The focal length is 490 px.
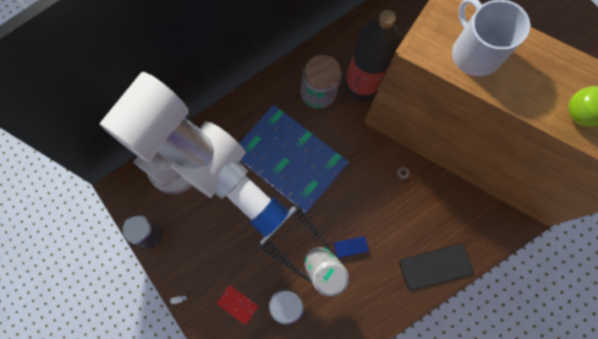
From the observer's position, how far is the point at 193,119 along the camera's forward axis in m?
1.278

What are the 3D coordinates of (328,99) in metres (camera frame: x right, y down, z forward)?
(0.068, -0.170, 1.249)

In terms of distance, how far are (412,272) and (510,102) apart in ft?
1.479

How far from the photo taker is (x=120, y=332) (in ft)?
6.004

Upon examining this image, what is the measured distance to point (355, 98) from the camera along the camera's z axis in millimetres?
1297

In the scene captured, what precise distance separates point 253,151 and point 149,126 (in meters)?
0.505

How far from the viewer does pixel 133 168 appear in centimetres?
123.7

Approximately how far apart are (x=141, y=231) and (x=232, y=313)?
11.64 inches

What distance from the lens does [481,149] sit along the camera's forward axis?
1.090 m

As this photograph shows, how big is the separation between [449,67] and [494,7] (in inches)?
4.52

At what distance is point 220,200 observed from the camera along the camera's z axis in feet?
4.014

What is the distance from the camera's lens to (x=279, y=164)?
1.230 m

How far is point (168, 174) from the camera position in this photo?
1.094 metres

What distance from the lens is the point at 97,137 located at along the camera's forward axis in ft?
3.603

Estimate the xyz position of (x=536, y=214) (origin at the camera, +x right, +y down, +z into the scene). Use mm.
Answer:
(536, 107, 1218)

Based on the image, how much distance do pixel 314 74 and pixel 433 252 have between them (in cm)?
50.1

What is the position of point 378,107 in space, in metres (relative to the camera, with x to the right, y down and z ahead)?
(0.176, -0.140, 1.170)
